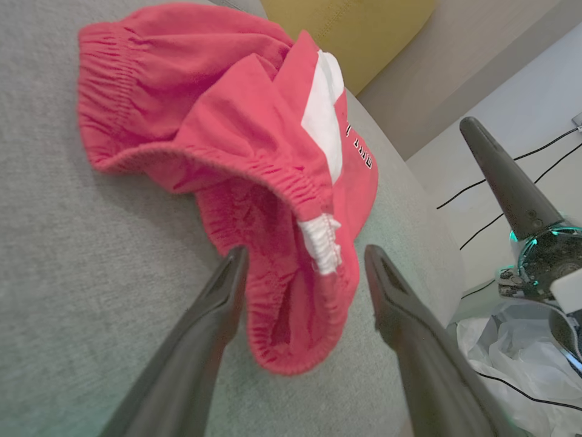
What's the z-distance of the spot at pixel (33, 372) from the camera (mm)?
81

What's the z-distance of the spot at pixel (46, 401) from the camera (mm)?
80

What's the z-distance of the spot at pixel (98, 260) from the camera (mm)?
108

